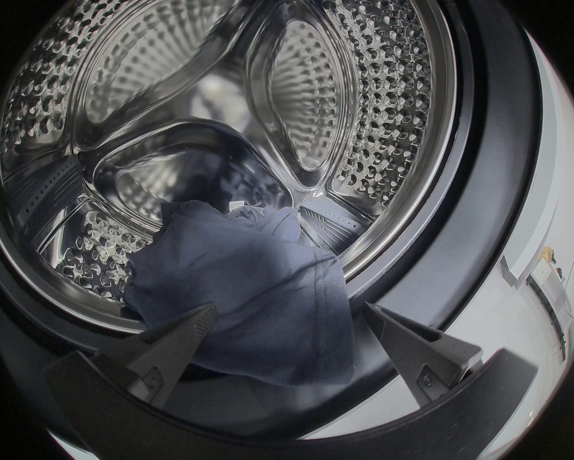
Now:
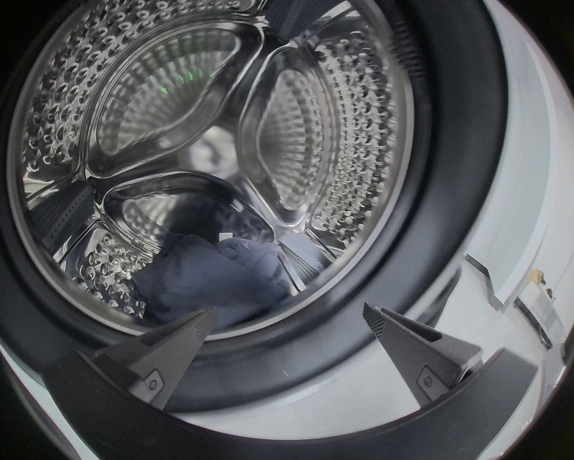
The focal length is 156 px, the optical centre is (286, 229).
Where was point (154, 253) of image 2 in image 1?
[154, 232]
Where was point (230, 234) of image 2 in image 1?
[242, 203]
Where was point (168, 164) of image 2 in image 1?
[165, 118]
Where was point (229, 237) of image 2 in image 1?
[240, 206]
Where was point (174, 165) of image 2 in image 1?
[172, 118]
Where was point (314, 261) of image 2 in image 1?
[348, 223]
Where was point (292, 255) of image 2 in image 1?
[317, 219]
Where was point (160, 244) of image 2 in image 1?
[161, 221]
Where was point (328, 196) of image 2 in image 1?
[350, 152]
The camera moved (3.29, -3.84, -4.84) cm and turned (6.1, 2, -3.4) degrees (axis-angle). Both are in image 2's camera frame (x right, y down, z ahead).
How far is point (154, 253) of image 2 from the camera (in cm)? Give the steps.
In image 1: (154, 232)
Lens distortion: too large to triangulate
Depth ~ 25.7 cm
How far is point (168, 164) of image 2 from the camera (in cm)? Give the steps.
In image 1: (165, 118)
Lens distortion: too large to triangulate
Depth ~ 20.9 cm
